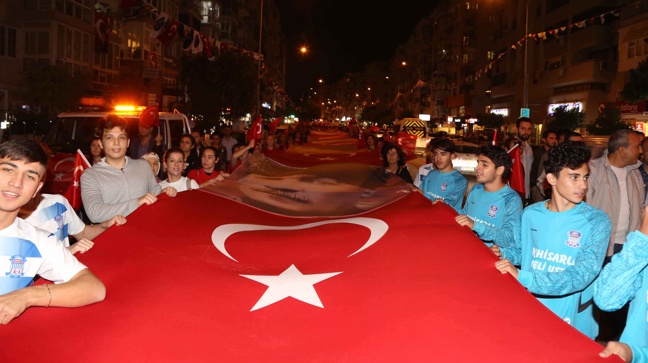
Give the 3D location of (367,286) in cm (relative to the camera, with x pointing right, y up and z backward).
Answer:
(29, -71, -365)

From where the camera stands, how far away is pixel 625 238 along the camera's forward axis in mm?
6027

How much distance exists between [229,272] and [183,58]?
144 feet

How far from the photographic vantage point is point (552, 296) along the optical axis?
3748 millimetres

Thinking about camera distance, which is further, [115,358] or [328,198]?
[328,198]

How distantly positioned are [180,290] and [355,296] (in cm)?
115

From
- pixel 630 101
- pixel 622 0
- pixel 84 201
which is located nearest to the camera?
pixel 84 201

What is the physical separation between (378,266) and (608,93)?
42573mm

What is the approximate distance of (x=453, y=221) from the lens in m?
4.71

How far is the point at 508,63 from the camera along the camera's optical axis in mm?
57031

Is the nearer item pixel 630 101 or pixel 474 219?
pixel 474 219

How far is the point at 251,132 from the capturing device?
41.4ft

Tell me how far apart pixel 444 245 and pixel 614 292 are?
1.38 m

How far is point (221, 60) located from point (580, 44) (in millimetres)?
28337

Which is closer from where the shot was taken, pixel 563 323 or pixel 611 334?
pixel 563 323

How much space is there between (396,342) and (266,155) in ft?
28.7

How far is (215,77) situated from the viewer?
43562 mm

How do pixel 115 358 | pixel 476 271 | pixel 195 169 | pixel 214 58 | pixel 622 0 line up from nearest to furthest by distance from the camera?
pixel 115 358
pixel 476 271
pixel 195 169
pixel 214 58
pixel 622 0

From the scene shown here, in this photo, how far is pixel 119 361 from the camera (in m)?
2.78

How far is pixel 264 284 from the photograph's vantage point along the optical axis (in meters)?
3.78

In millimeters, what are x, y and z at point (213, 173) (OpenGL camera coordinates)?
(-1609, 117, -7840)

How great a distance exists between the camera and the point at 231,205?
5.94 metres

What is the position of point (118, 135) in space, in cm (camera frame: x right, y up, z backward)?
(-191, 43, -502)
